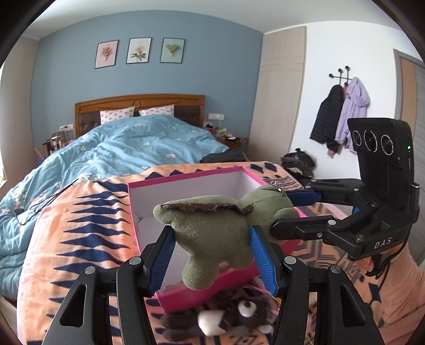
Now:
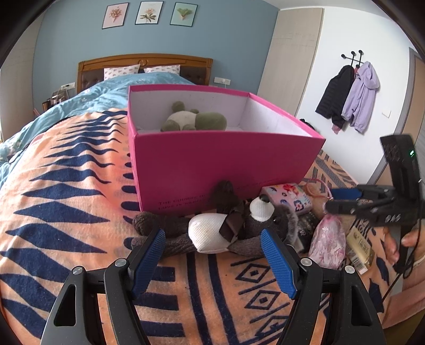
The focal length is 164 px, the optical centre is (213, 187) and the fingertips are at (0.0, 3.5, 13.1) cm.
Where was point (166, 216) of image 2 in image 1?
[182, 314]
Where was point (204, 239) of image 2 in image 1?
[209, 330]
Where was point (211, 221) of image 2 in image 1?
[213, 318]
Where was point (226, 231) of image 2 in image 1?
[223, 325]
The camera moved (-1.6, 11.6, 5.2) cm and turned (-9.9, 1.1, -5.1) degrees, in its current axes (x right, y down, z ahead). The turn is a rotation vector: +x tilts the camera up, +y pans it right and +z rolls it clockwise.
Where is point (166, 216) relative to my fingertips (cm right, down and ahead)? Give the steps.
In image 1: (182, 314)
Lens distortion: too large to triangulate
Estimated depth ≈ 15.7 cm
Right of the camera ≈ -4.7 cm
Down from the camera ≈ 2.9 cm
Offset = (right, down, depth) − fingertips = (-4.7, 2.9, 15.7) − (0.0, 3.5, 13.1) = (-4.7, -0.6, 2.6) cm
Is that point where the fingertips would close? no
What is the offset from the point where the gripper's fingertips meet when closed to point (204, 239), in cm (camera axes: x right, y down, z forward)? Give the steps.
In image 1: (209, 330)
Lens distortion: too large to triangulate
Estimated depth ≈ 13.7 cm
Right of the camera ≈ -0.8 cm
Down from the camera ≈ 4.5 cm
Offset = (right, down, depth) − fingertips = (-0.8, 4.5, 13.7) − (0.0, 3.5, 13.1) = (-0.8, 1.0, 0.6) cm
Is that point where the fingertips would close? maybe
